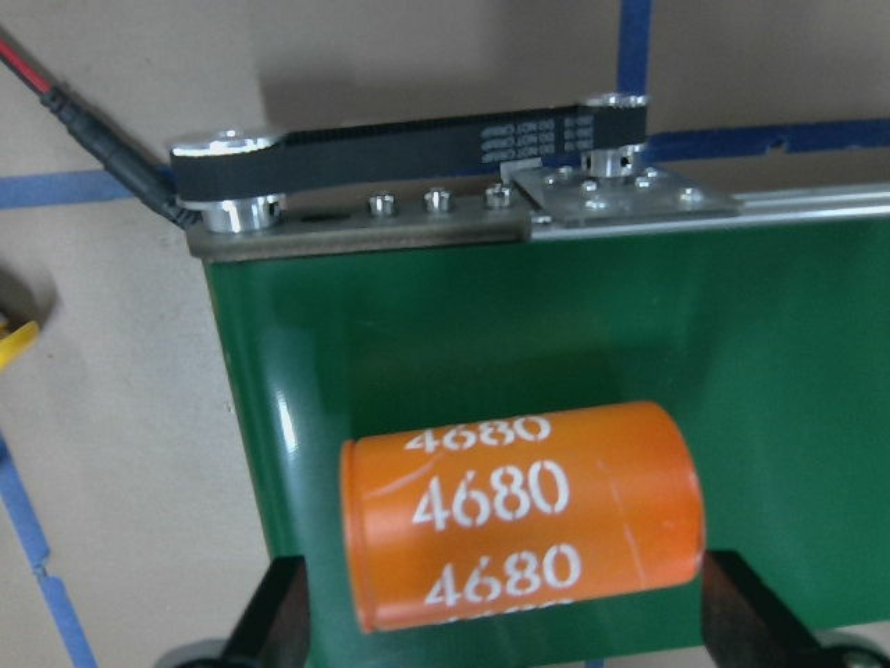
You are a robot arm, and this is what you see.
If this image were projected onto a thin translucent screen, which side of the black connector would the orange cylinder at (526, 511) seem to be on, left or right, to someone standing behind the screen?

Left

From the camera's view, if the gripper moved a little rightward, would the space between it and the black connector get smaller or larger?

Larger

